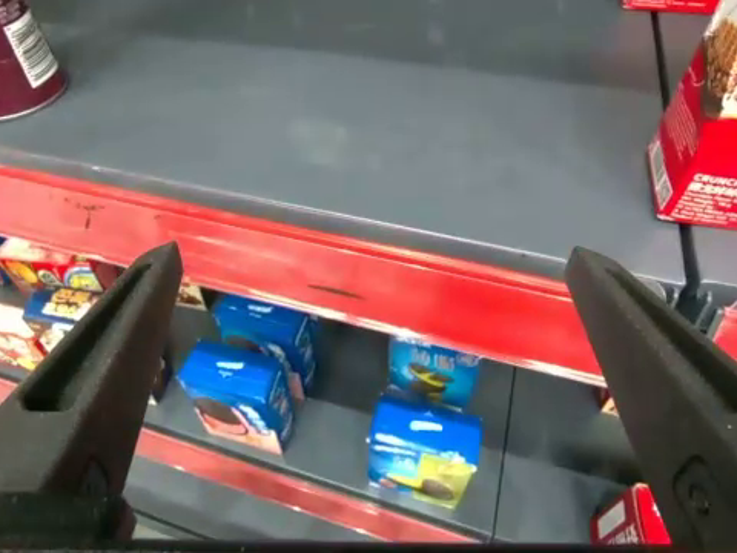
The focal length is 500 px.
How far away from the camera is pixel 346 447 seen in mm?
552

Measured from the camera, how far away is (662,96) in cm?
27.8

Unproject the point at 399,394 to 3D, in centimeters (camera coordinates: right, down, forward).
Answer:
(3.5, 13.4, 57.8)

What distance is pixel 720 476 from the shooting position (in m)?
0.075

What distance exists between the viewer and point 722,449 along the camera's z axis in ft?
0.246

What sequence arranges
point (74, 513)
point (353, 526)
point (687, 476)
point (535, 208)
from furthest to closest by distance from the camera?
1. point (353, 526)
2. point (535, 208)
3. point (687, 476)
4. point (74, 513)

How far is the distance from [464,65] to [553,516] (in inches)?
17.75

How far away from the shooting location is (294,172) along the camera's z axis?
23.8cm

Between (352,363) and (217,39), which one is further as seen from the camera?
(352,363)

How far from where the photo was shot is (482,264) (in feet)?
0.687

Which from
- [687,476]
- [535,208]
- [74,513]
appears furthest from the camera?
[535,208]

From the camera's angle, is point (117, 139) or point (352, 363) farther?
point (352, 363)

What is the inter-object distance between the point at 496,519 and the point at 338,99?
0.447 m

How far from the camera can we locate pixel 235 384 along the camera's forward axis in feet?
1.516

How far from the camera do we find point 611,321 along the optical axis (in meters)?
0.105

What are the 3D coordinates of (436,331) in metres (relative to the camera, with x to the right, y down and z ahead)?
(0.030, 0.024, 0.226)

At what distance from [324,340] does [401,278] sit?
0.428m

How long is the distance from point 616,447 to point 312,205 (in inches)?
19.62

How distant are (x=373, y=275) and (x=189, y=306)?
1.642ft

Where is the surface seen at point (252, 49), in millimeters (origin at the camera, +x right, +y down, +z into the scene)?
(-74, -144, 315)

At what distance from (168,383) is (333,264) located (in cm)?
44.6

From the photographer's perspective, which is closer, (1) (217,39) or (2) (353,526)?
(1) (217,39)

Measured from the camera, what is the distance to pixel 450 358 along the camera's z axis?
20.55 inches
